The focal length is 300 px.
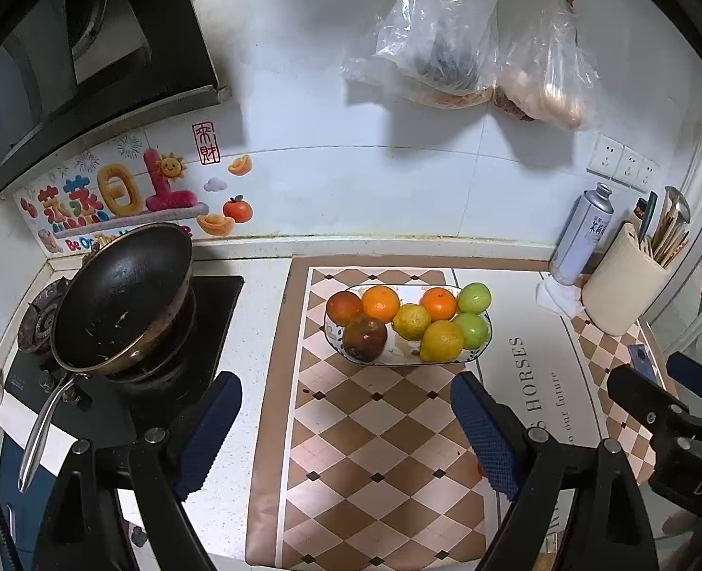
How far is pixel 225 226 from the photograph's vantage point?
0.561 meters

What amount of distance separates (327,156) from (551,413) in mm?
564

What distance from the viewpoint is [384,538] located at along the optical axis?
0.262m

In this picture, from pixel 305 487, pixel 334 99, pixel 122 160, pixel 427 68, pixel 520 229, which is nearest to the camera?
pixel 427 68

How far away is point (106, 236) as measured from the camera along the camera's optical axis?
55.0 centimetres

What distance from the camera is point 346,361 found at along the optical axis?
444 millimetres

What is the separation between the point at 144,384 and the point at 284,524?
0.316 m

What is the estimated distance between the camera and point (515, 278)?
0.566 meters

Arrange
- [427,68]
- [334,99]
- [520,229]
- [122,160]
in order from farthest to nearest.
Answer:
[520,229] > [122,160] > [334,99] > [427,68]

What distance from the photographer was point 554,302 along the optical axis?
50.7cm

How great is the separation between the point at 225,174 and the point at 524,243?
2.097 feet

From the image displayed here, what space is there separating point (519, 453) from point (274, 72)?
488 mm

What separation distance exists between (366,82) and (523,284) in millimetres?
494

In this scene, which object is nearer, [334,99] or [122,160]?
[334,99]

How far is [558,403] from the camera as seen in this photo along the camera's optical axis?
370 mm

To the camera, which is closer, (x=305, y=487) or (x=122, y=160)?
(x=305, y=487)

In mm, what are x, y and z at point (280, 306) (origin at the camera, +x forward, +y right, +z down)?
(517, -126, 37)

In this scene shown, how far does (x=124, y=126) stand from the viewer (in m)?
0.295

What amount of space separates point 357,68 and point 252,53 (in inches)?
6.29

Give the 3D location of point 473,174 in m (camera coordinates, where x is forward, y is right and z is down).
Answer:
(0.476, 0.222, -0.201)

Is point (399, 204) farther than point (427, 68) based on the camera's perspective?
Yes

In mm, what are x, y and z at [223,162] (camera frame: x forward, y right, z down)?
(456, -225, -220)

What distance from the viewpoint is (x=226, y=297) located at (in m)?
0.528
